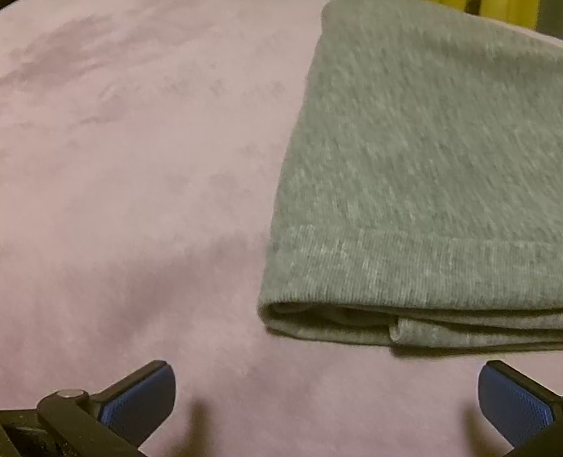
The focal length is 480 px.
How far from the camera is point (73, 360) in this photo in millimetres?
207

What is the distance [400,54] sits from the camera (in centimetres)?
28.8

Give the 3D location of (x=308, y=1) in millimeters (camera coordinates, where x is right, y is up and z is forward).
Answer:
(27, 275, 532)

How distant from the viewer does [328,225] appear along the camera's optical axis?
21.9 cm

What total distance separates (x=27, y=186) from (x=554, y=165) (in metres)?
0.344

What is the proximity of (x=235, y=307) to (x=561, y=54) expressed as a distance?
28.9 cm

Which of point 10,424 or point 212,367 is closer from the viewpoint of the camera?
point 10,424

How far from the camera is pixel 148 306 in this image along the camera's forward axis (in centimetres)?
23.0

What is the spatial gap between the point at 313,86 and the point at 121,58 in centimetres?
24.8

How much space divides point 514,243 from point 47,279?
0.242 m

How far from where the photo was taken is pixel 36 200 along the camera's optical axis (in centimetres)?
29.0

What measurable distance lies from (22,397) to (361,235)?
6.97 inches

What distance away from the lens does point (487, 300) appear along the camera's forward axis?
0.188 meters

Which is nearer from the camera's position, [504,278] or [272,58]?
[504,278]

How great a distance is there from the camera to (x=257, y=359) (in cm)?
21.2

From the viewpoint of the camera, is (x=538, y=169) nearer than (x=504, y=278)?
No

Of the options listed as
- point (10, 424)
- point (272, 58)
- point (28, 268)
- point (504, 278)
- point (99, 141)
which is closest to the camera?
point (10, 424)

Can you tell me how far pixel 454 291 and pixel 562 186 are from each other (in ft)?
0.358

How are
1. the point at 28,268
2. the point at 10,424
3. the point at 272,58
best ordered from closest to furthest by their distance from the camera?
the point at 10,424 → the point at 28,268 → the point at 272,58

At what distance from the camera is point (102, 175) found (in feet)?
1.000

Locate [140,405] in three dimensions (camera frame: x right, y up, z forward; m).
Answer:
(-0.037, -0.045, 0.113)

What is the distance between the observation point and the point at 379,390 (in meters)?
0.201

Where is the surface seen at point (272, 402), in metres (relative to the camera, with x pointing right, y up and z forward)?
(-0.005, -0.075, 0.198)
